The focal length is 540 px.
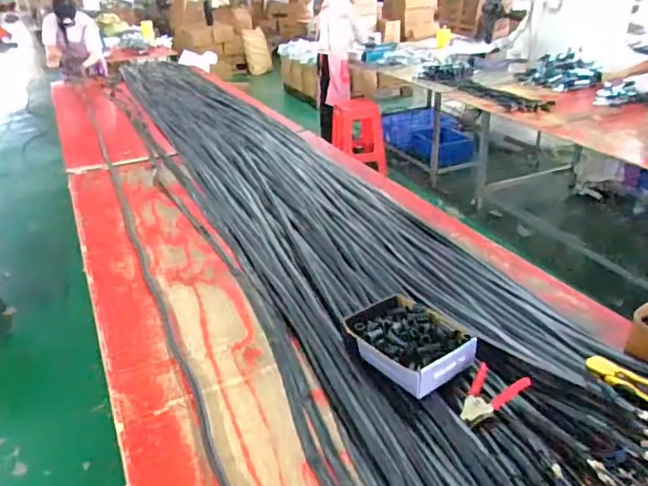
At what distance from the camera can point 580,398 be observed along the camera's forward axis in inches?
40.10

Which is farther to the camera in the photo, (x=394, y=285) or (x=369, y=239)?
(x=369, y=239)

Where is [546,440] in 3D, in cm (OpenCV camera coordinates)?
(41.4, 36.8, 99.6)

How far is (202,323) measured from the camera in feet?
4.70

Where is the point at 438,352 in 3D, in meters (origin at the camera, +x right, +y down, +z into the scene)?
(0.247, 0.237, 1.160)

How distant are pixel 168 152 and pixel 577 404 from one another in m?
2.19

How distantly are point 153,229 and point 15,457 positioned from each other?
930 millimetres

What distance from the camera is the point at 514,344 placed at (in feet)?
4.08

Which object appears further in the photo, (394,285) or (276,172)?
(276,172)

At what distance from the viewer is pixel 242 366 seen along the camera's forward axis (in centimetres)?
127.0

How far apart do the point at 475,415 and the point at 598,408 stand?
21.8 centimetres

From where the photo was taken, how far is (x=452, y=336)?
1194 mm

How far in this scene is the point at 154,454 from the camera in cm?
105.1

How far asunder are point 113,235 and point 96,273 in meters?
0.26

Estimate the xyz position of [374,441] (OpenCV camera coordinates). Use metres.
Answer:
(0.098, 0.383, 1.033)

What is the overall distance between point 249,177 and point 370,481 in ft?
5.16

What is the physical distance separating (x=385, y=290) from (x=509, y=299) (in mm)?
325

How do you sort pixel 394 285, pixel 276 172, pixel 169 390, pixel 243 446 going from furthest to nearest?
pixel 276 172, pixel 394 285, pixel 169 390, pixel 243 446

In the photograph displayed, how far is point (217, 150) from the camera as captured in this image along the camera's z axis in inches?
100.64

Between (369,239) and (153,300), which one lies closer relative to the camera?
(153,300)

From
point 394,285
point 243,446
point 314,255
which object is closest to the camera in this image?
point 243,446

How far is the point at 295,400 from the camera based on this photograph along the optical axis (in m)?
1.17

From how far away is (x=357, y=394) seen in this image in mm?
1145
